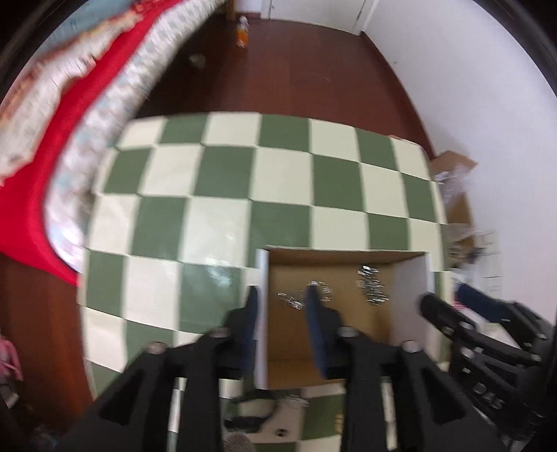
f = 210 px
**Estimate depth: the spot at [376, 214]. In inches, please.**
10.6

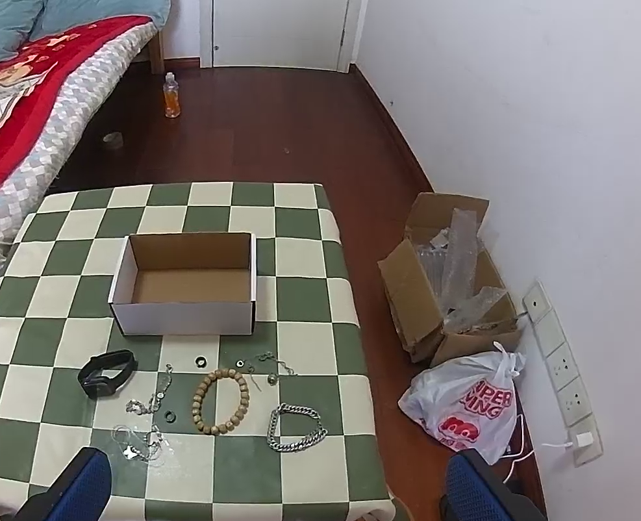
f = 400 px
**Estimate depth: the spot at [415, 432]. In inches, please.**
35.2

